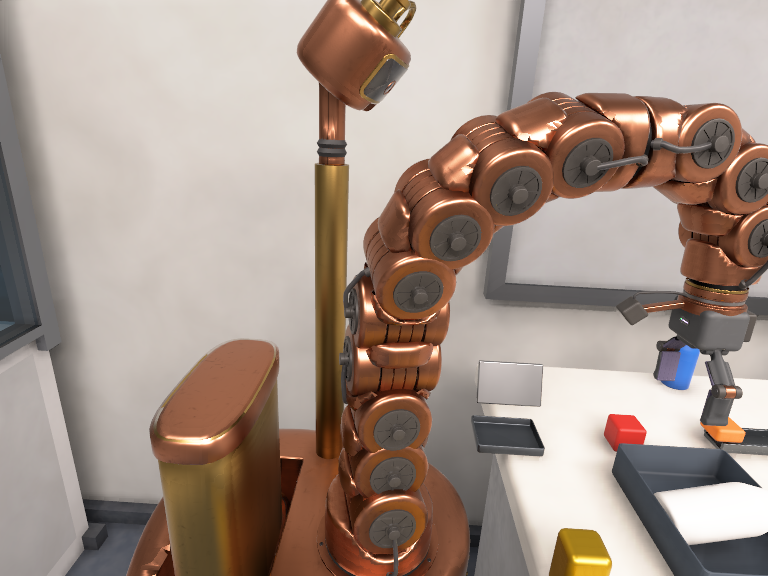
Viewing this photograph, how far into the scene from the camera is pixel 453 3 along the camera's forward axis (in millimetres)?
1180

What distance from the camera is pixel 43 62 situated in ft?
4.149

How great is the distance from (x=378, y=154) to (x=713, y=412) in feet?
3.352

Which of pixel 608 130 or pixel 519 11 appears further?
pixel 519 11

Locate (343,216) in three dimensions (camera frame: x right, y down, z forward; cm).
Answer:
(-6.1, -10.9, 69.8)

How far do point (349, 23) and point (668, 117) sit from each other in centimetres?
36.5

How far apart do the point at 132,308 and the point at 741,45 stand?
1.871m

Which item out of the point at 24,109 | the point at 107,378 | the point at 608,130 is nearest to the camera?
the point at 608,130

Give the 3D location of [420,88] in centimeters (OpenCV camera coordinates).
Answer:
(9.9, -54.3, 125.1)

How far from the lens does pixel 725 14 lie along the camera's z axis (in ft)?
3.658

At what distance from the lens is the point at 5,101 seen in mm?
1182

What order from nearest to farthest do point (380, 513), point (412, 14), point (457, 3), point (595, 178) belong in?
point (595, 178) → point (380, 513) → point (412, 14) → point (457, 3)

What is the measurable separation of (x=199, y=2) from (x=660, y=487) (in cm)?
149.6

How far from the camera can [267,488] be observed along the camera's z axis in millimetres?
661

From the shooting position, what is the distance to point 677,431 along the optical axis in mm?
916

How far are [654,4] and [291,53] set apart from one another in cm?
91.3

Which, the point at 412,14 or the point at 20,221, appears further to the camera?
the point at 20,221

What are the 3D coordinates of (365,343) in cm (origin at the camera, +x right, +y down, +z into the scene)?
(-2.1, 6.3, 52.0)

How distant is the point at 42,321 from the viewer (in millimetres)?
1350

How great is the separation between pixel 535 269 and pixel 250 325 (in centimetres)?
91.6

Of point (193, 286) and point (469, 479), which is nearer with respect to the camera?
point (193, 286)

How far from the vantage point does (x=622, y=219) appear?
129.1 cm

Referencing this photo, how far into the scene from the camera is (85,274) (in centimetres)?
147.3
